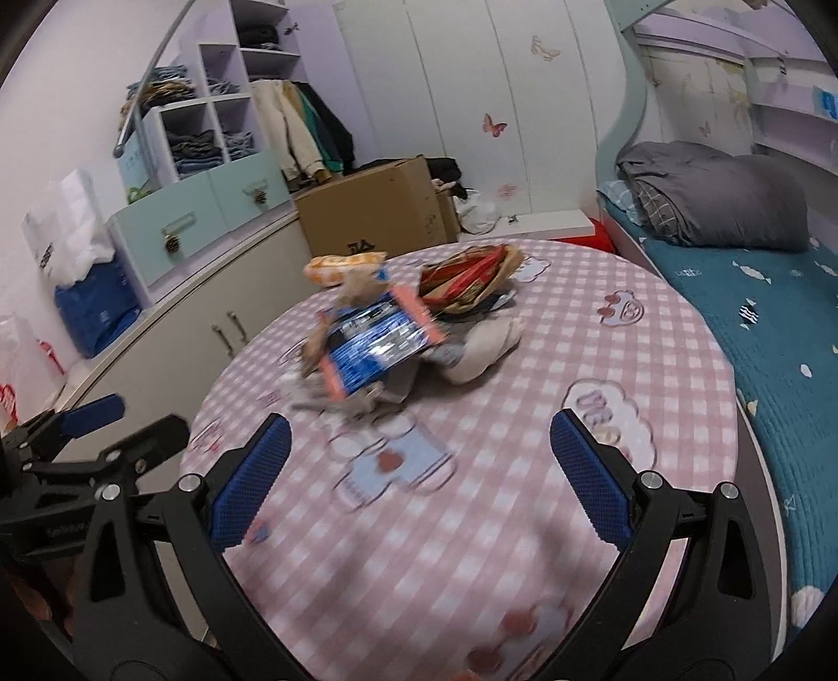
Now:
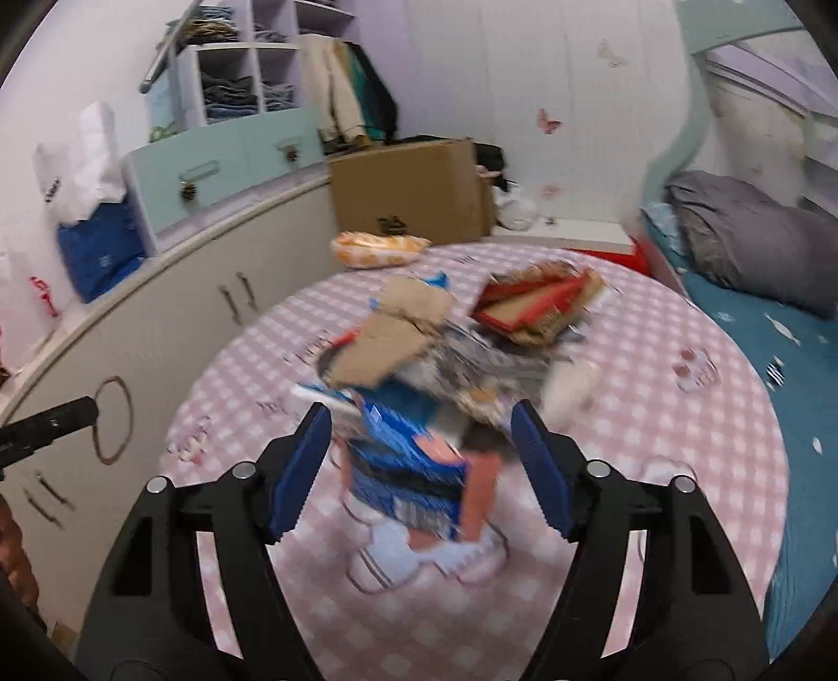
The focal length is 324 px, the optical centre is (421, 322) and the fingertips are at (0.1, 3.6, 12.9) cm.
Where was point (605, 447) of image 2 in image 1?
[532, 378]
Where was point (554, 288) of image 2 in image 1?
[477, 265]
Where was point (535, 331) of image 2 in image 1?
[465, 302]
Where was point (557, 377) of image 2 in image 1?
[477, 331]
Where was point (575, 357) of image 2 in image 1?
[503, 316]
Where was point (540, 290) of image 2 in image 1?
[466, 270]
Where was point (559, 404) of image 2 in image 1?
[478, 350]
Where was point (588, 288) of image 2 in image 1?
[507, 260]
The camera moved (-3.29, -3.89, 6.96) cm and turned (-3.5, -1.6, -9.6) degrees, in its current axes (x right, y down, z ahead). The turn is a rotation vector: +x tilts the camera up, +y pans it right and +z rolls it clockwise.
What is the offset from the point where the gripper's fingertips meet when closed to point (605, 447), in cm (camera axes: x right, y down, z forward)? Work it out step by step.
In image 1: (532, 378)
Lens distortion: too large to triangulate
Estimated depth ≈ 17.7 cm
Right of the camera ≈ 12.2 cm
Down from the camera ≈ 8.3 cm
Offset = (right, down, depth) - fingertips = (12.2, 8.3, 17.7) - (0.1, 3.6, 12.9) = (12.1, 4.7, 4.8) cm
Is that point where the fingertips would close? no
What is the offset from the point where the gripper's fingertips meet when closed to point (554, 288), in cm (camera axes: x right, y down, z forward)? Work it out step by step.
In image 1: (477, 265)
Lens distortion: too large to triangulate
Estimated depth ≈ 24.8 cm
Right of the camera ≈ 10.9 cm
Down from the camera ≈ -2.8 cm
Offset = (right, down, depth) - fingertips = (10.9, -2.8, 24.8) - (0.1, 3.6, 12.9) = (10.8, -6.4, 11.9) cm
Is that point where the fingertips would close? no
